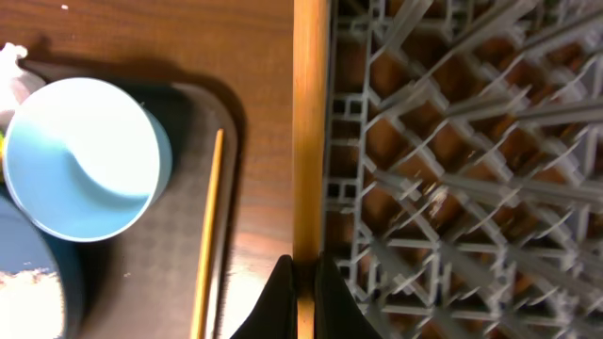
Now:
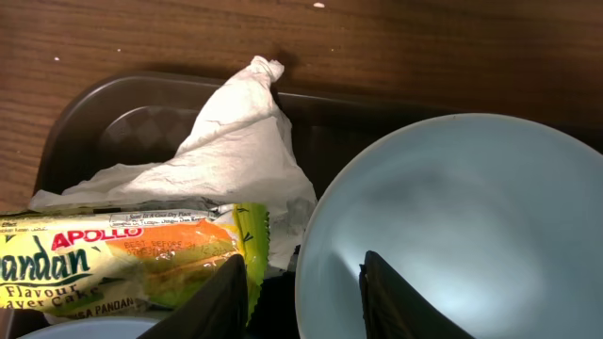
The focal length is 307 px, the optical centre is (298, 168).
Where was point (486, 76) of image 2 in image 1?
[159, 53]
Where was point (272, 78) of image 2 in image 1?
[19, 56]
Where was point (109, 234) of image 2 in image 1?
out of view
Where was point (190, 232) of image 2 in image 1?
out of view
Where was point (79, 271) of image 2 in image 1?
out of view
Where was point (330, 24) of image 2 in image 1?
[71, 20]
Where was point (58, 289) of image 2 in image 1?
out of view
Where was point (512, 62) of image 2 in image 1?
[173, 44]
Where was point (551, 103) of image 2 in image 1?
[193, 69]
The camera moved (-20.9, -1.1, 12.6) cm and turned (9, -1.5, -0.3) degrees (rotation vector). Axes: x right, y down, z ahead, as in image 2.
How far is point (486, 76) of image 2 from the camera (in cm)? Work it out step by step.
Same point in image 1: (159, 53)
Lens distortion: small
Corrected for the turn = (159, 53) rotated by (-9, 1.5, 0.3) degrees = (175, 106)
Parallax in x = 175 - 486 = -311 px
Pixels from centre = 175 - 298 = -123 px
Depth = (focal length * move right - pixels from centre * move ahead) / parallax = (307 * (-20.9) - (-123) * 12.6) / (-311) = (-6416.3 - (-1549.8)) / (-311) = -4866.5 / (-311) = 15.6 cm
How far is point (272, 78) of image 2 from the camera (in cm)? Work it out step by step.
Same point in image 1: (19, 56)
Lens distortion: small
Corrected for the turn = (19, 56) rotated by (-9, 1.5, 0.3) degrees = (45, 109)
Parallax in x = 45 - 272 = -227 px
Pixels from centre = 45 - 298 = -253 px
Depth = (focal length * move right - pixels from centre * move ahead) / parallax = (307 * (-20.9) - (-253) * 12.6) / (-227) = (-6416.3 - (-3187.8)) / (-227) = -3228.5 / (-227) = 14.2 cm
